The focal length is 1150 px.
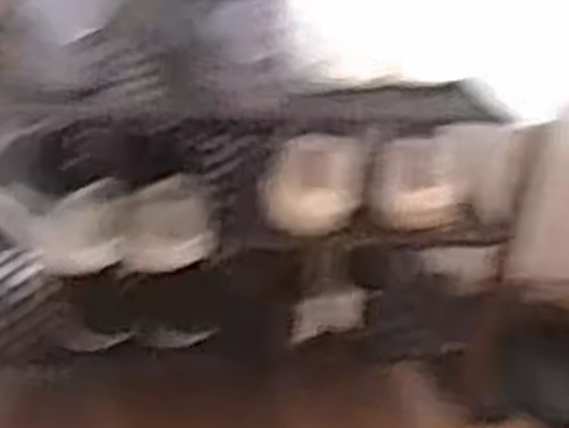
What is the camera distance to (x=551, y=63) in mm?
1648

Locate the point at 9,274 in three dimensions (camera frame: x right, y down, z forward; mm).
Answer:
(-334, 74, 1400)

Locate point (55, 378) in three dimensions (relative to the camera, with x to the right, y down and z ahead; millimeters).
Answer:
(-258, 184, 1306)

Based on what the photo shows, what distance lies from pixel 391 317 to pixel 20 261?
0.466m

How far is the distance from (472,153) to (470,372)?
1.158 ft

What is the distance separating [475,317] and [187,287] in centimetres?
38.0

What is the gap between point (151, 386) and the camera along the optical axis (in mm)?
1313

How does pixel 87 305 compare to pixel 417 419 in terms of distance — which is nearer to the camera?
pixel 87 305

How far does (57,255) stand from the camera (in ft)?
4.572

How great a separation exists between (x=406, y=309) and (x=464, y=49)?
0.394 meters

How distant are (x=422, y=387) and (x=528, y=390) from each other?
132mm

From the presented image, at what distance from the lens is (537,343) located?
148.8 cm

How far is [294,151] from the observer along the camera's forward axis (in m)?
1.257

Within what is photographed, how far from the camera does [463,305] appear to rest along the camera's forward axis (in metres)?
1.484

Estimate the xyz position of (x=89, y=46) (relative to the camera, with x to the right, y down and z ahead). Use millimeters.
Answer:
(-185, -158, 1077)

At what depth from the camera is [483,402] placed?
4.858ft

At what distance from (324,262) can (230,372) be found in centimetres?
16.9

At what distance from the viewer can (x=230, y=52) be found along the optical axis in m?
1.166

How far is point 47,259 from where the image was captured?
1.389 meters
